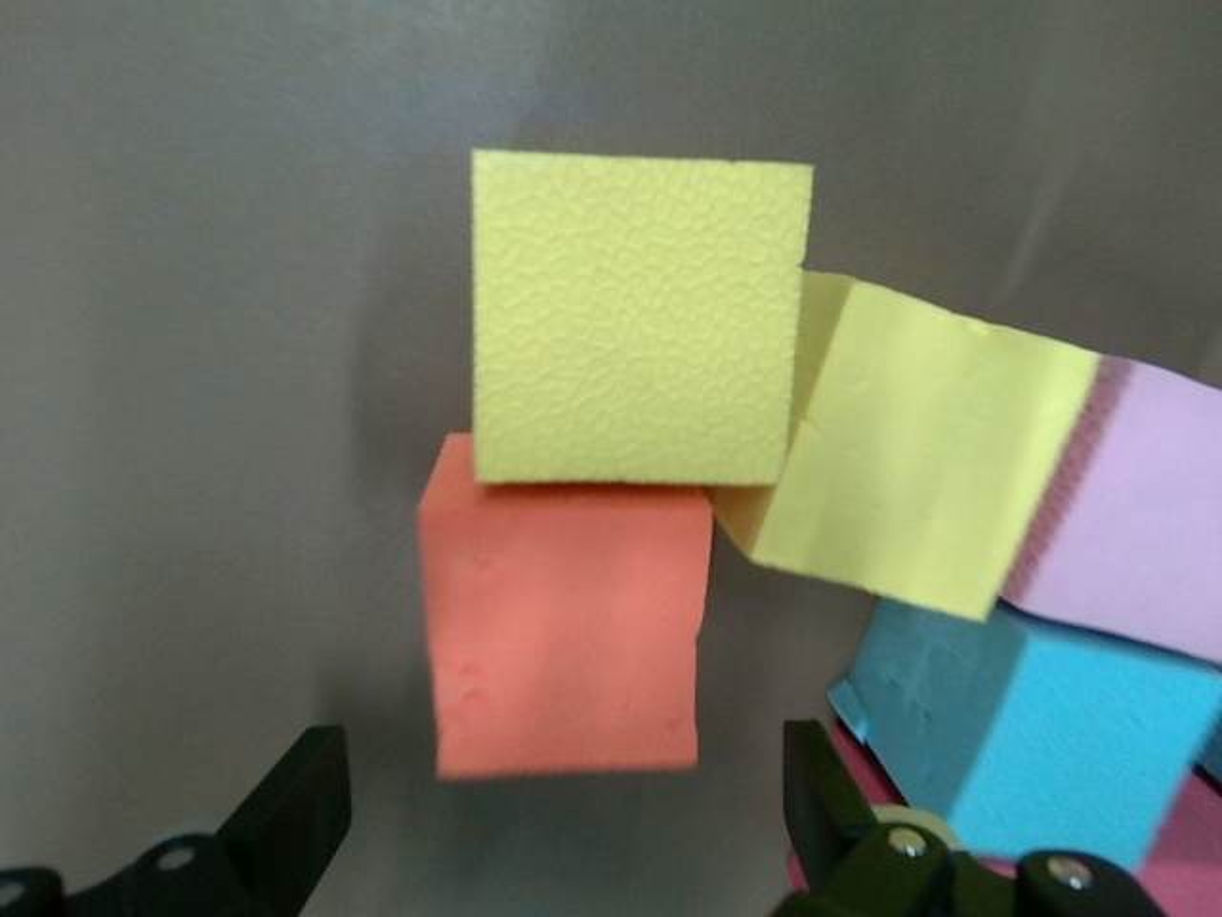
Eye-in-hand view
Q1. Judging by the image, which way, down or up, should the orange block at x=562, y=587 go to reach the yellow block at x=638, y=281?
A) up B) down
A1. A

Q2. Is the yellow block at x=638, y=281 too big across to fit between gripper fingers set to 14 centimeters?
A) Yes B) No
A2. B

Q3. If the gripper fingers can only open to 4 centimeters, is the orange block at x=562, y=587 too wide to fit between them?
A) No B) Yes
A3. B

